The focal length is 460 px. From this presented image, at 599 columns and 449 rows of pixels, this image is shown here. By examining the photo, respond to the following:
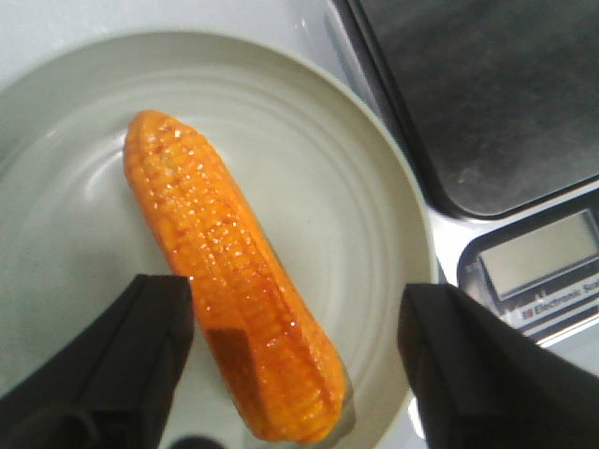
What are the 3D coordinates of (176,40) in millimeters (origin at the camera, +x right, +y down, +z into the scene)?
(-51, -68, 191)

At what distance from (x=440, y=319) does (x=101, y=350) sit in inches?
2.60

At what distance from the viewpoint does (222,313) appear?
15.8 cm

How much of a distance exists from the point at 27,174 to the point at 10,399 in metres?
0.143

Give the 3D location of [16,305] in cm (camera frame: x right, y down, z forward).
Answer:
(-11.1, 4.0, 18.1)

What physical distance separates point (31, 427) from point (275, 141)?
0.157 m

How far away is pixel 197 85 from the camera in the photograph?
0.203m

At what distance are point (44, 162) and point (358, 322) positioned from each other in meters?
0.146

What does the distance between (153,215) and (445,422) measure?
0.388 ft

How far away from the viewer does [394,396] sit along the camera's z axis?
17.4 cm

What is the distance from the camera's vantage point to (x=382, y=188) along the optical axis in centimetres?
19.8

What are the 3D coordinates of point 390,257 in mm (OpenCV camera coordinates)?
(38, 23, 193)

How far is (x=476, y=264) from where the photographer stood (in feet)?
0.629

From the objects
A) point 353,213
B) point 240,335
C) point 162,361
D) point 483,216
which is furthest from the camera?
point 353,213

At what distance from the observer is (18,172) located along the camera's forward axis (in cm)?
18.7

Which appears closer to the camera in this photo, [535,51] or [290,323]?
[290,323]

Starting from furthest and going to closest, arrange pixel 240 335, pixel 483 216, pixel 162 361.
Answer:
1. pixel 483 216
2. pixel 240 335
3. pixel 162 361

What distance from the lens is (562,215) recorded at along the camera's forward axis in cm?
19.9

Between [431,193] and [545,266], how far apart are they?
5.9 cm

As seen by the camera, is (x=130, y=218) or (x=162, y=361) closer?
(x=162, y=361)

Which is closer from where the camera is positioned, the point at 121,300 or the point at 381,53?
the point at 121,300

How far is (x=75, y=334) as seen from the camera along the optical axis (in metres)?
0.183

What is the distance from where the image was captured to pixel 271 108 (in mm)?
208
